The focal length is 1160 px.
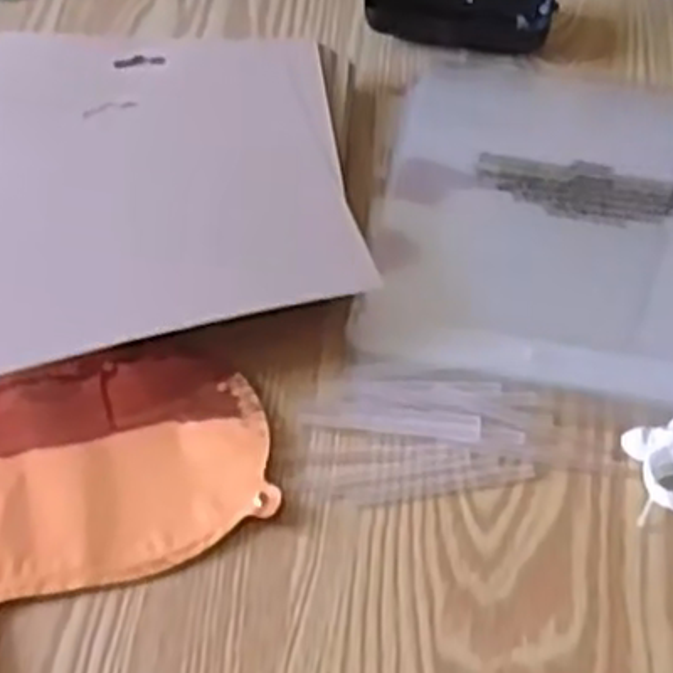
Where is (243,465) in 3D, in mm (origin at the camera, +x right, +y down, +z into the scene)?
(-40, 54, 493)

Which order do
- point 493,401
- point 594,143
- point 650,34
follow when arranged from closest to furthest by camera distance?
point 493,401
point 594,143
point 650,34

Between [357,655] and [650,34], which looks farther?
[650,34]

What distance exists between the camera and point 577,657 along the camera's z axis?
0.446m

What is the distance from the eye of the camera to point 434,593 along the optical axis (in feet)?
1.515

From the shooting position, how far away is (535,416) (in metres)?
0.511

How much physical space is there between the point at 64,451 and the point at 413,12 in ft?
1.090

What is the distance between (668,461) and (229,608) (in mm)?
190

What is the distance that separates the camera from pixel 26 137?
1.972ft

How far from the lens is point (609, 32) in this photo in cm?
68.8

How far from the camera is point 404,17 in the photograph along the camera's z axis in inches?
26.26

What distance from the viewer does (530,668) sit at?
442 millimetres

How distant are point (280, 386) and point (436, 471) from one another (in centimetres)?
8.1

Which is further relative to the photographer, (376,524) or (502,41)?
(502,41)

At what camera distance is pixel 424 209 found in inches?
22.93

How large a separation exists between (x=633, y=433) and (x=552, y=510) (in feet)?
0.169

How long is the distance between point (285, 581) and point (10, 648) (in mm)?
107

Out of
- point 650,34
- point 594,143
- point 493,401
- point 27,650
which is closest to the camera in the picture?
point 27,650

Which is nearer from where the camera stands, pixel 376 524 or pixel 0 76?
pixel 376 524

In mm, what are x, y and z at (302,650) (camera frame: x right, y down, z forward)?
(-13, 119, 447)

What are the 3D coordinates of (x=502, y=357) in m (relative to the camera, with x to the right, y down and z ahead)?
(0.076, 0.009, 0.532)

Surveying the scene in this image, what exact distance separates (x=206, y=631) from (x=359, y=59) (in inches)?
14.04

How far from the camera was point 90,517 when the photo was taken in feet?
1.570
